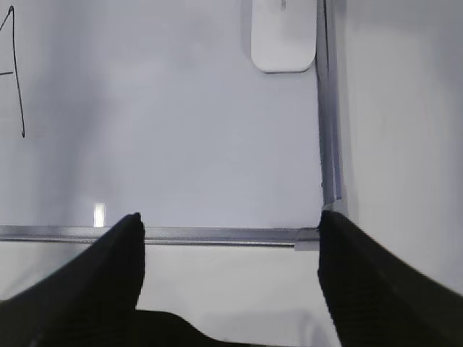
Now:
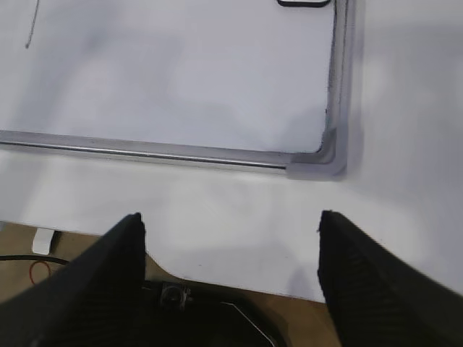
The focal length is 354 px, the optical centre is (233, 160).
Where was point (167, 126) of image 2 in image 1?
[182, 210]
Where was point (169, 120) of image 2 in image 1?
[183, 204]
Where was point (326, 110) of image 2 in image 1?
[322, 185]
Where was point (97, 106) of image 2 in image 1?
[114, 197]
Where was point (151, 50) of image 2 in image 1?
[151, 134]
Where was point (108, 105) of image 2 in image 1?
[124, 194]
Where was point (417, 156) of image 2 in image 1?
[403, 220]
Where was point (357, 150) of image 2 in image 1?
[352, 219]
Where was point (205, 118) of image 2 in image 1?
[214, 200]
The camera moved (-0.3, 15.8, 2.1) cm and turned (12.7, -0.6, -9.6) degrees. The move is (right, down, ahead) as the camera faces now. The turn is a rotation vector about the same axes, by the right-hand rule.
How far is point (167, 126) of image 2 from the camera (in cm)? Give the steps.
Same point in image 1: (182, 210)
Lens distortion: small
Corrected for the turn = (182, 210) rotated by (-12.7, 0.6, 9.6) degrees = (168, 284)
Shift in y = 284 − 126 = 158 px
Pixels from centre = 284 − 160 = 124 px
Depth = (focal length × move down − pixels from centre × move ahead) ÷ shift = (354 × 15.8 − 124 × 2.1) ÷ 158 = (5593.2 − 260.4) ÷ 158 = 5332.8 ÷ 158 = 33.8 cm
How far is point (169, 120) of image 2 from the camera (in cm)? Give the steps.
Same point in image 1: (183, 204)
Lens distortion: small
Corrected for the turn = (183, 204) rotated by (-12.7, 0.6, 9.6) degrees = (171, 277)
Shift in y = 277 − 120 = 157 px
Pixels from centre = 277 − 160 = 117 px
Depth = (focal length × move down − pixels from centre × move ahead) ÷ shift = (354 × 15.8 − 117 × 2.1) ÷ 157 = (5593.2 − 245.7) ÷ 157 = 5347.5 ÷ 157 = 34.1 cm
